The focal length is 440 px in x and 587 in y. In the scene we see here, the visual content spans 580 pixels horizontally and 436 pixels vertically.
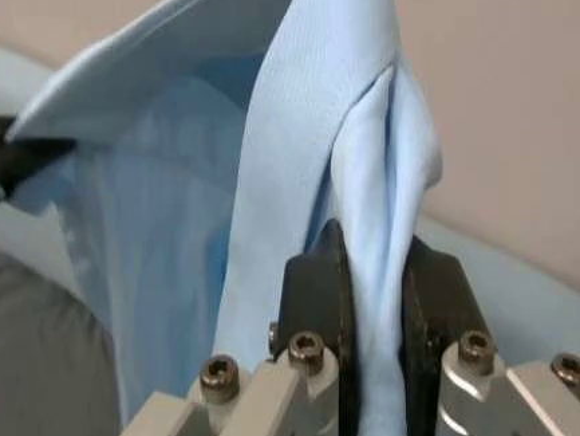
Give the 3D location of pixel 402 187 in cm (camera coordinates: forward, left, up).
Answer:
(12.2, -3.2, 0.7)

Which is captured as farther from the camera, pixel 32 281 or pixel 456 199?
pixel 32 281

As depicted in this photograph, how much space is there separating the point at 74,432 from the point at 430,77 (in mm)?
842

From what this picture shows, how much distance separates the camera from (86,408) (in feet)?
3.040

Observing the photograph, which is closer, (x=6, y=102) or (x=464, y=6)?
(x=464, y=6)

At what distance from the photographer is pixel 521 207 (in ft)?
1.904

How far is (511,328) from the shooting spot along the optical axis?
611 mm

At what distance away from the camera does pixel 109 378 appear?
3.185ft

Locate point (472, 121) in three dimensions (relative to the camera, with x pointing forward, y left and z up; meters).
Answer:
(0.572, -0.246, 0.097)

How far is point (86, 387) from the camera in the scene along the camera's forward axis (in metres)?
0.960

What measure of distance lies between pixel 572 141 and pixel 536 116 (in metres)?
0.050

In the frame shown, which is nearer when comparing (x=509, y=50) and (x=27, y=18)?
(x=509, y=50)

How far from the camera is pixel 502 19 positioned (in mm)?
517

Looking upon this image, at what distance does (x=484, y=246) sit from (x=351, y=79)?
1.890ft

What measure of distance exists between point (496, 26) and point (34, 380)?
1011 millimetres

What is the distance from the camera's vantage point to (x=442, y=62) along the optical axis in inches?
22.23

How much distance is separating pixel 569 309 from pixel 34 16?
1.017 m

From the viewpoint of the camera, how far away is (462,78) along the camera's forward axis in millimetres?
560

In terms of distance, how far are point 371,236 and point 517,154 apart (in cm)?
52.6

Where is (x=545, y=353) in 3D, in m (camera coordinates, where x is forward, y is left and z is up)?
(0.586, -0.367, -0.145)

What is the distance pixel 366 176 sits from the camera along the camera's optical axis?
125 millimetres
